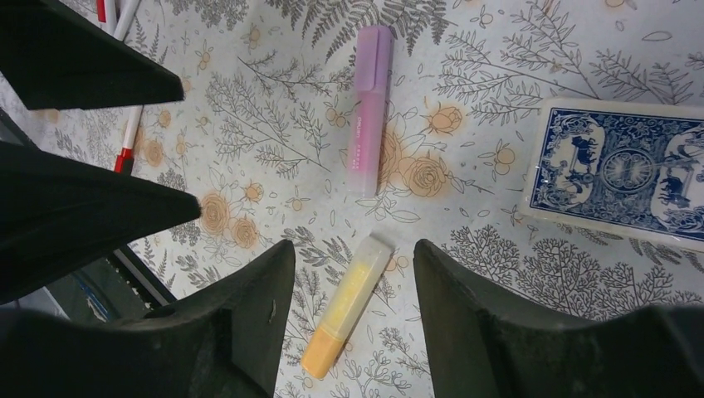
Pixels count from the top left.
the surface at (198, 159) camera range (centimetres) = 34.4
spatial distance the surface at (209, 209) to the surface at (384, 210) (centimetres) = 18.0
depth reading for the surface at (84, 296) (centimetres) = 44.7
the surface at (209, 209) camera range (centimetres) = 34.1
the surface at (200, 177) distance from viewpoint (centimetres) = 34.4
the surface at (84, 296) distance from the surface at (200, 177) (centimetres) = 26.1
